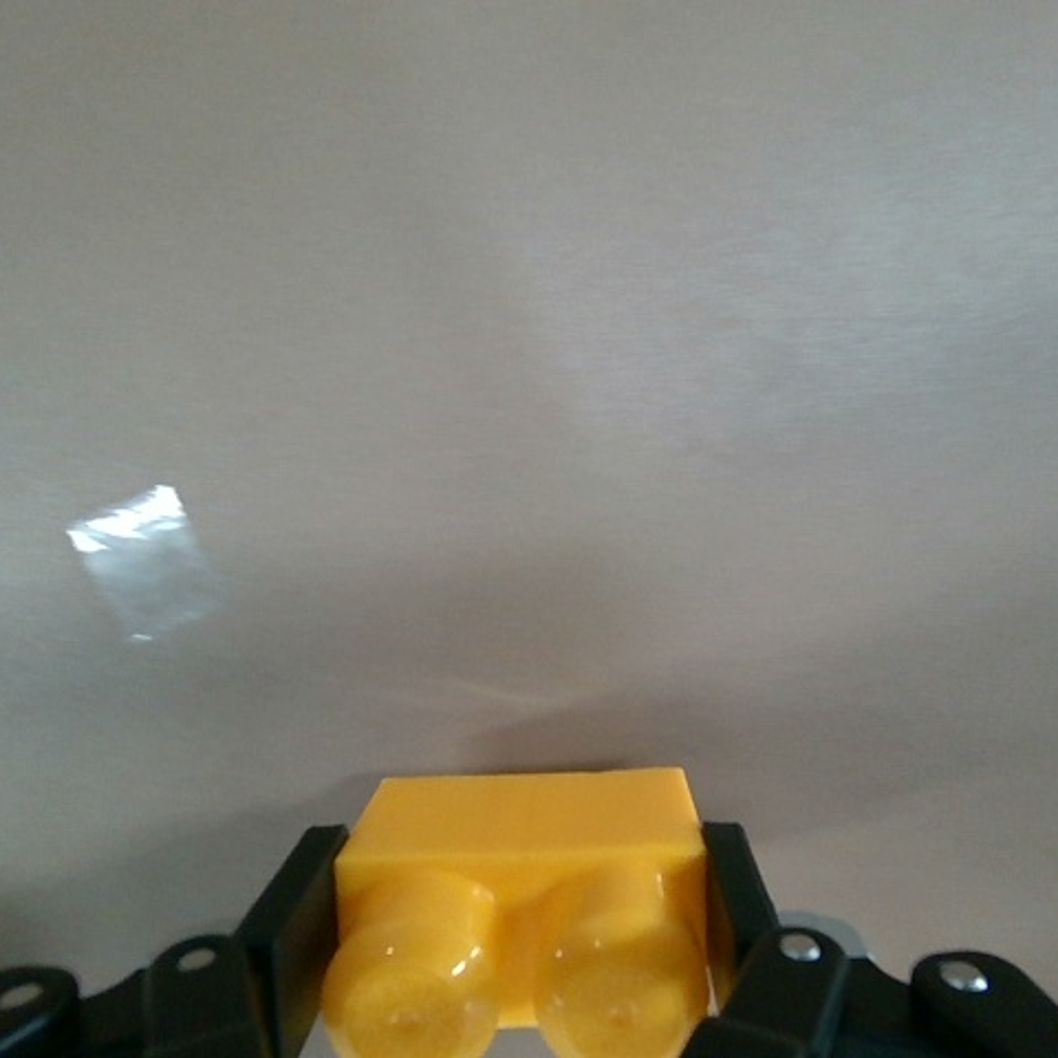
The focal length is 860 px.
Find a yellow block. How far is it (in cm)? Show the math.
Pixel: (501, 898)
Opposite edges: (340, 913), (704, 913)
Apparent size = 704 - 340 = 364 px
Actual size ≈ 6.0 cm
Distance = focal length × actual size / apparent size = 860 × 6.0 / 364 = 14.2 cm
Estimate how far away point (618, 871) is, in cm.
13.9
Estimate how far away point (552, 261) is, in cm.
19.0
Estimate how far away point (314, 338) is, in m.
0.190
